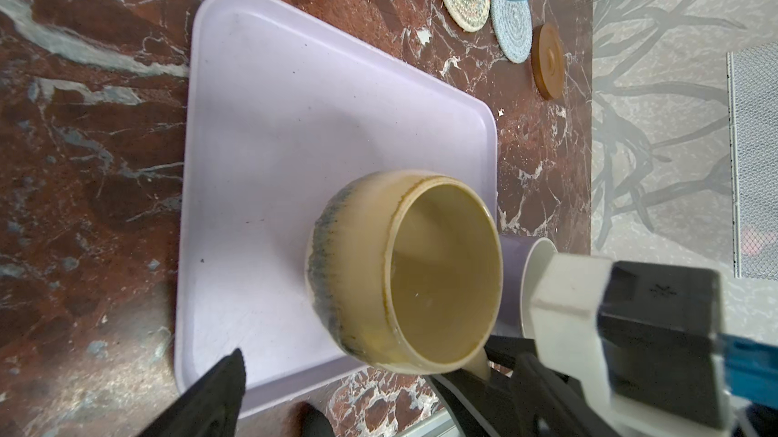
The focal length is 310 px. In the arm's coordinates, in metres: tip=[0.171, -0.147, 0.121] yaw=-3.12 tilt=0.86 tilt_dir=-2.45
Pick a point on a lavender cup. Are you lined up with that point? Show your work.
Lavender cup: at (512, 285)
Going straight down, the gripper lands at: (241, 296)
Offset right in the picture ≈ 0.165 m
Offset up in the picture ≈ -0.008 m (measured in the arm's xy plane; from this camera angle, the point appears above the landing spot)
Picture right, in the arm's axes = (cos(yaw), sin(yaw)) = (cos(-3.12), sin(-3.12)) = (-1.000, -0.022)
Picture up, in the arm's axes = (-sin(yaw), cos(yaw)) = (0.022, -1.000)
Move = offset right · picture right + offset up · picture up = 0.165 · (-1.000, -0.022) + (-0.008) · (0.022, -1.000) = (-0.165, 0.004) m
Target = tip + move = (0.171, -0.147) + (-0.165, 0.004) = (0.006, -0.143) m
Distance to move = √((-0.165)² + 0.004²) = 0.165 m
Lined up (within 0.02 m)? 0.165 ≥ 0.02, so no
